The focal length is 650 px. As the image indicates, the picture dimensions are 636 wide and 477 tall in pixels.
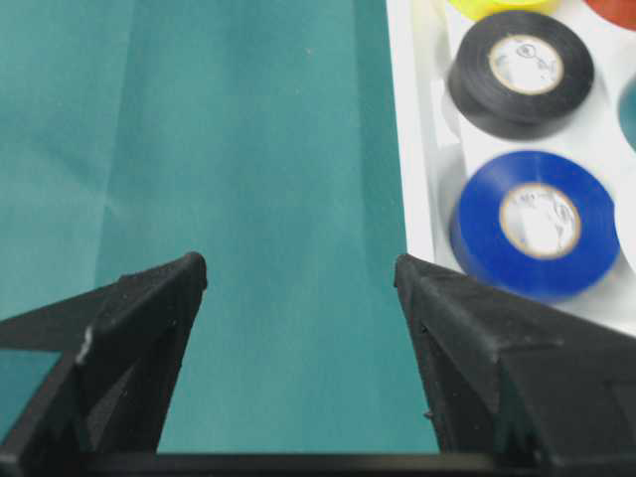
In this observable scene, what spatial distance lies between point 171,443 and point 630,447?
0.728 ft

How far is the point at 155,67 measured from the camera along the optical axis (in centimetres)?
34.4

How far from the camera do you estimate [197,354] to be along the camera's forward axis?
0.285 metres

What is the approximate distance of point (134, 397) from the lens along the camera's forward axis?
123 mm

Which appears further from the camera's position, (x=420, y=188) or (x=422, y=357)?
(x=420, y=188)

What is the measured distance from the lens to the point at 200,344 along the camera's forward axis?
28.7 centimetres

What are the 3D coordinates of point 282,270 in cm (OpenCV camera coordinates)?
(-1.5, 1.1, 30.2)

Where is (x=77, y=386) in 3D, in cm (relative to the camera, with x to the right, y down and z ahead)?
(-3.2, 1.8, 8.6)

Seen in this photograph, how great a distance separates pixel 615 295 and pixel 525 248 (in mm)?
52

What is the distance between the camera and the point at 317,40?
0.354 m

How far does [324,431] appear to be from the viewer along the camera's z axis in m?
0.274

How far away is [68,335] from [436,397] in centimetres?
6.9

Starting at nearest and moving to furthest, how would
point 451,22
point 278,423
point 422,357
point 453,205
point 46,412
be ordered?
point 46,412
point 422,357
point 278,423
point 453,205
point 451,22

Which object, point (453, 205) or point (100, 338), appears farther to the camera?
point (453, 205)

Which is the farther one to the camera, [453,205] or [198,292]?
[453,205]

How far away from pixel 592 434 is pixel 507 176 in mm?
237

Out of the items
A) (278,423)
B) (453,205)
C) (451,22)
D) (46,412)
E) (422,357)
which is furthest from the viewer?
(451,22)

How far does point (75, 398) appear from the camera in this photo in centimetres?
8.6

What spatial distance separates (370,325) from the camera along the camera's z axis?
11.54 inches

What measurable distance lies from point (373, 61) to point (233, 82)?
77 millimetres

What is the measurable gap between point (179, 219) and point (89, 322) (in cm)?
21.3

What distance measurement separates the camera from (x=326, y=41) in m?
0.354

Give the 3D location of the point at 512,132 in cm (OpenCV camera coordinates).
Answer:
(9.8, -5.7, 32.2)
